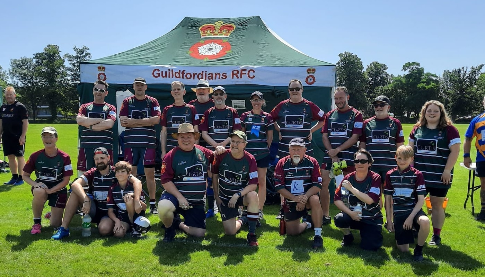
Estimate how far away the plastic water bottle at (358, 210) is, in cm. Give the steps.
Opposite edges: (360, 203), (360, 218)
Real size ≈ 15.5 cm
Size in the image = 218 - 203 = 15 px
Focal length ≈ 320 px
Distance = focal length × real size / size in the image = 320 × 15.5 / 15 = 330.7 cm
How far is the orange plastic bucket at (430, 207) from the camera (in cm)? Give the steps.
Opposite edges: (424, 199), (448, 199)
Real size ≈ 33.1 cm
Size in the image = 448 - 424 = 24 px
Distance = focal length × real size / size in the image = 320 × 33.1 / 24 = 441.3 cm
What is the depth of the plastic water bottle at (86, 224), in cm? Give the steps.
Opposite edges: (87, 214), (86, 236)
Real size ≈ 25.8 cm
Size in the image = √((87 - 86)² + (236 - 214)²) = 22 px
Distance = focal length × real size / size in the image = 320 × 25.8 / 22 = 375.3 cm
